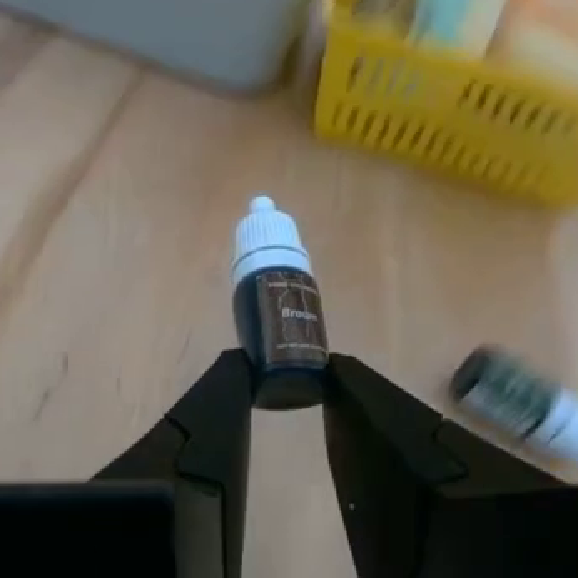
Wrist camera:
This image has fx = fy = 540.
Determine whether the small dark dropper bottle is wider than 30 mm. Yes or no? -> No
